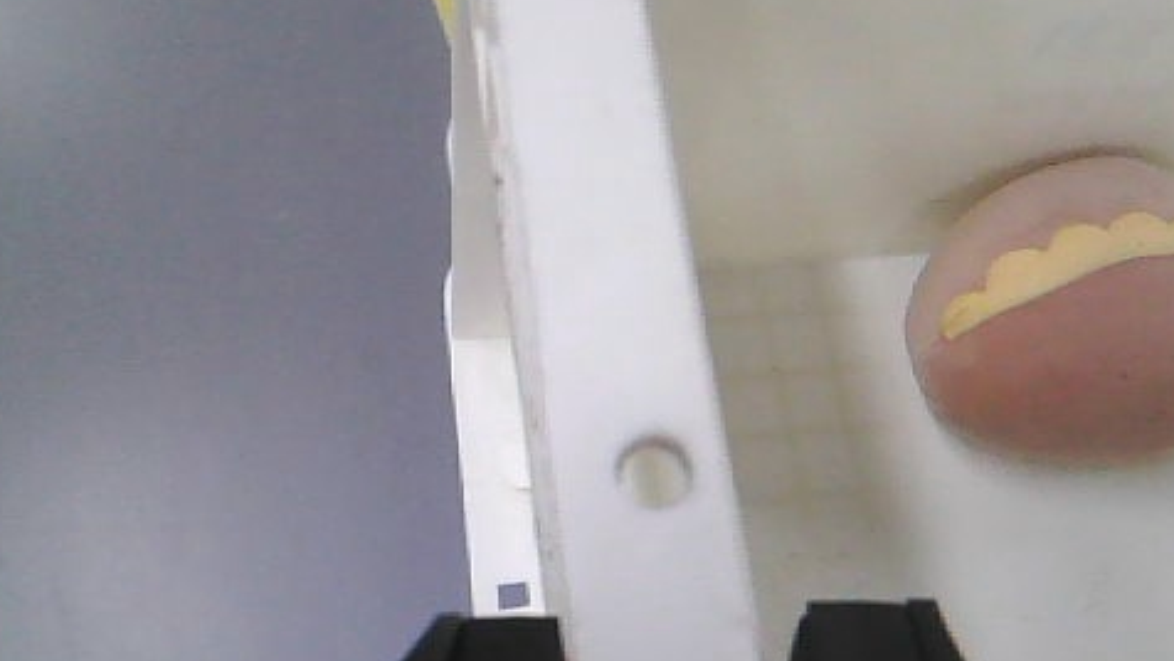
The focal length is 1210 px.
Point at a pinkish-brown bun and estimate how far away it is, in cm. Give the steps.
Pixel: (1071, 358)
Endpoints: (1088, 159), (1088, 462)
Size in the image = 462 − 159 = 303 px
True size ≈ 7.8 cm
Distance from the camera = focal length × true size ÷ size in the image = 1210 × 7.8 ÷ 303 = 31.1 cm
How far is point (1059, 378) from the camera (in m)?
0.304
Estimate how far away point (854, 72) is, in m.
0.274
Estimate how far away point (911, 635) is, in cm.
9.8
